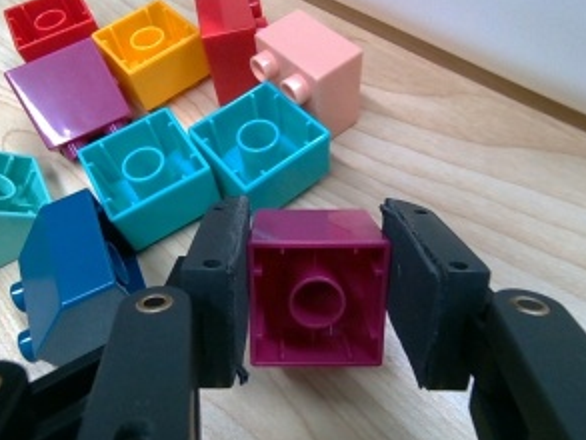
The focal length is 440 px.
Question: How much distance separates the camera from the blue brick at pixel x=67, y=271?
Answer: Around 101 mm.

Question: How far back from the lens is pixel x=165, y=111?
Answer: Around 136 mm.

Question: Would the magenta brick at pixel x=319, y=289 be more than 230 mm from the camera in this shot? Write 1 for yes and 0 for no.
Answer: 0

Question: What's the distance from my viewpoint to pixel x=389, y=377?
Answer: Around 114 mm.

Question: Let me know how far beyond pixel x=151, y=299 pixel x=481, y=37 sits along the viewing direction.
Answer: Around 77 mm.

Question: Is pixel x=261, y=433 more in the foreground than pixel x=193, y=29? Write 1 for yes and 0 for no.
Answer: 1

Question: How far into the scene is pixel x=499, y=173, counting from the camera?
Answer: Around 145 mm.

